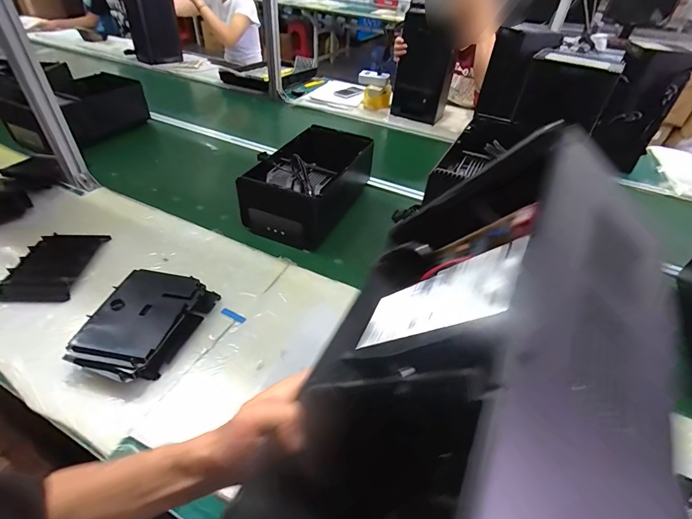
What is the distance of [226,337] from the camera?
2.004 feet

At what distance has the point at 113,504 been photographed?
0.297 m

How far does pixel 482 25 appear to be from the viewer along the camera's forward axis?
1.621 m

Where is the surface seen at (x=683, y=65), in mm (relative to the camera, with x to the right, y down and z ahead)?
(922, -530, 975)

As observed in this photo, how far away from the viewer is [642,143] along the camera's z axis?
1.098m

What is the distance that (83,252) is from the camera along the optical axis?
2.409ft

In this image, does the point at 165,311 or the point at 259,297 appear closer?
the point at 165,311

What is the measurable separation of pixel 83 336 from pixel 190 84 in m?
1.681

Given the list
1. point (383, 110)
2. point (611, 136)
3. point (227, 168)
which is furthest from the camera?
point (383, 110)

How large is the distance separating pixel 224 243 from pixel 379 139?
1.017 m

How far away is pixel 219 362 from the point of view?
22.91 inches

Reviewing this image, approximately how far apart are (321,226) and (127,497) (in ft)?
1.899

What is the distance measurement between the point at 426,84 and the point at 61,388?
1441 mm

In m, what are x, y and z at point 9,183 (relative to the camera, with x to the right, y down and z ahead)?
(-0.838, -0.190, 0.888)

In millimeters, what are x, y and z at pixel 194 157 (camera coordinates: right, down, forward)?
(-568, -383, 1338)

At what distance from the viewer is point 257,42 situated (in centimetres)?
199.1

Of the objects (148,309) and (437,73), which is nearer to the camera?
(148,309)

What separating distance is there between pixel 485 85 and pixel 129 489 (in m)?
1.412

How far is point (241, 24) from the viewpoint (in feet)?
6.670

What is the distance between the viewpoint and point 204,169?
1377 mm

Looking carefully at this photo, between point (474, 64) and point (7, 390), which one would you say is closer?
point (7, 390)

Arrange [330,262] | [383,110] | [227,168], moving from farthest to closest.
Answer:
1. [383,110]
2. [227,168]
3. [330,262]

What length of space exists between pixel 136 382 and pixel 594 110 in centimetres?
113.9
